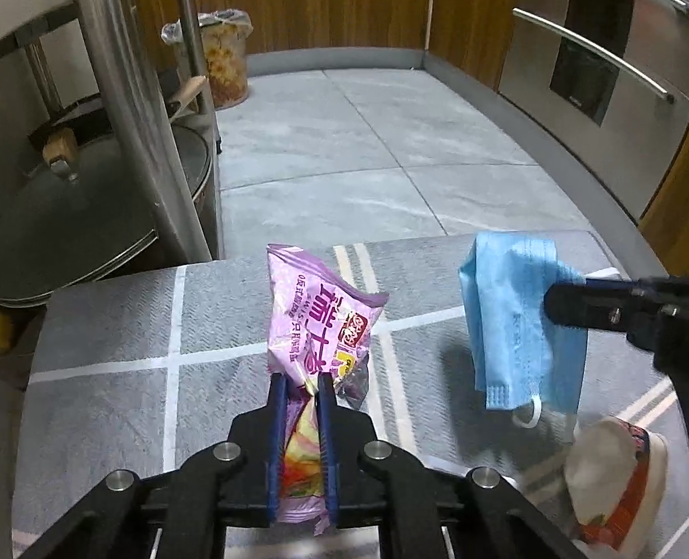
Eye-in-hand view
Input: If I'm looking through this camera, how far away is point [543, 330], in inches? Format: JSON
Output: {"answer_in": 5.4}
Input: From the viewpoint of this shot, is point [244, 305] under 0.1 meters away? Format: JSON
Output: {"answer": false}
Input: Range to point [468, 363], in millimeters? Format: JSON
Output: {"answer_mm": 203}
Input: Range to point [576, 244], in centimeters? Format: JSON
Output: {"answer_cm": 27.7}
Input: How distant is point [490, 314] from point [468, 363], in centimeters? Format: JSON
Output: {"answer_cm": 7.2}
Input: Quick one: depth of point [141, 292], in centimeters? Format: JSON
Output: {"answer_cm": 21.8}
